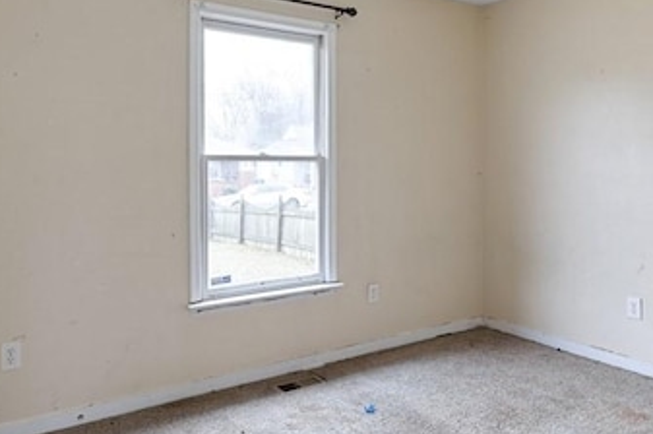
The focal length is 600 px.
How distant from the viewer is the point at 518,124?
4.21 m

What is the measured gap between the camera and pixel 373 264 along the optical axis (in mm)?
4014

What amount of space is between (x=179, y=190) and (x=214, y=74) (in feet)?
2.26

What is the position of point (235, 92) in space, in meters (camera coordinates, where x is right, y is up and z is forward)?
(-0.52, 0.73, 3.41)

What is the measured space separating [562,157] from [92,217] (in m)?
2.91

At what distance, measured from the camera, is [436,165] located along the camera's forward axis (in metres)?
4.28

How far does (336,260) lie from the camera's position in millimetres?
3832

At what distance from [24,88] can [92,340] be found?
4.05 feet

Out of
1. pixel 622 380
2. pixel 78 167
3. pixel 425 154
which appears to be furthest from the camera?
pixel 425 154

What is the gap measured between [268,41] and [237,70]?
0.93ft

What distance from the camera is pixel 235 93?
3414 mm

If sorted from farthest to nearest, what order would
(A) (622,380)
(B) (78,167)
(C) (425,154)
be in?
(C) (425,154)
(A) (622,380)
(B) (78,167)

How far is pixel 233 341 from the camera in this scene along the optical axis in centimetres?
345

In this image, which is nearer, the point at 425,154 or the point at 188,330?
the point at 188,330

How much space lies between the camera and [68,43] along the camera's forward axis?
9.21 feet

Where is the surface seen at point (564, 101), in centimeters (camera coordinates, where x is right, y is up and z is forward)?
(159, 77, 388)

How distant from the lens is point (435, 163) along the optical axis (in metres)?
4.26

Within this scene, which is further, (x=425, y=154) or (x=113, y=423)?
(x=425, y=154)

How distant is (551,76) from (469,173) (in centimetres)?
93

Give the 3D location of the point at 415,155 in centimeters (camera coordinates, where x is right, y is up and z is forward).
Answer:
(63, 44, 415)

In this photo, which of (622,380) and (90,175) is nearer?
(90,175)

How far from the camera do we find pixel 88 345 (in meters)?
3.00

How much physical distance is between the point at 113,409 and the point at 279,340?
0.97 m
